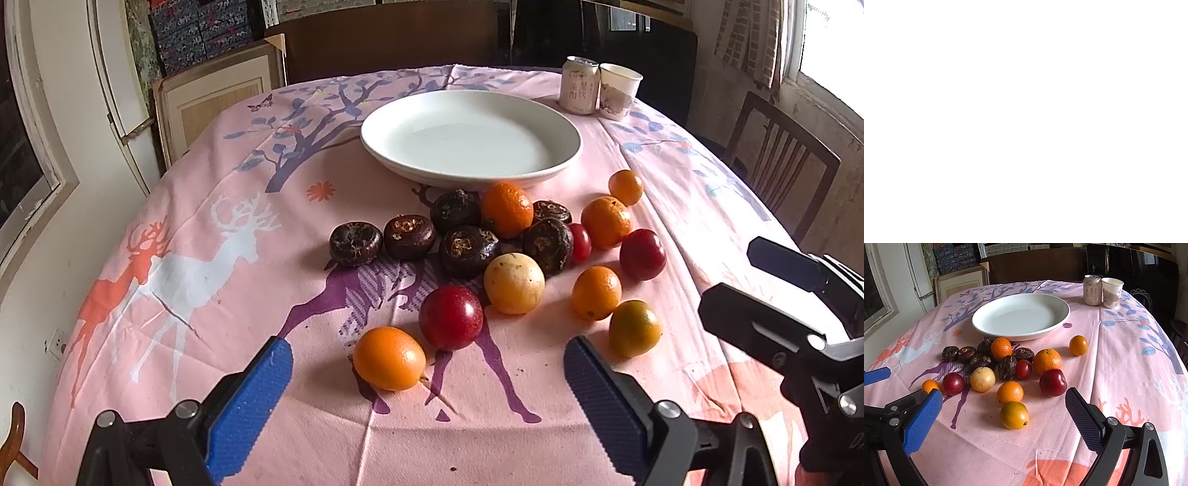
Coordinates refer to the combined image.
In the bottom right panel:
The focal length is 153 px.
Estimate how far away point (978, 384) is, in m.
0.23
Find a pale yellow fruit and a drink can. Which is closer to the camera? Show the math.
Pale yellow fruit: at (983, 379), depth ≈ 23.2 cm
Drink can: at (1092, 289), depth ≈ 38.3 cm
Compare the depths: 23.2 < 38.3
Closer to the camera: pale yellow fruit
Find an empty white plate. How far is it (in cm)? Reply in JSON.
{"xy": [1020, 315], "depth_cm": 42.2}
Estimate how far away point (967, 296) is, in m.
0.71
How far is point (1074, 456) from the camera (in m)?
0.13
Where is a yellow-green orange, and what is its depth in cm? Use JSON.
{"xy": [1014, 414], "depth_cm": 16.9}
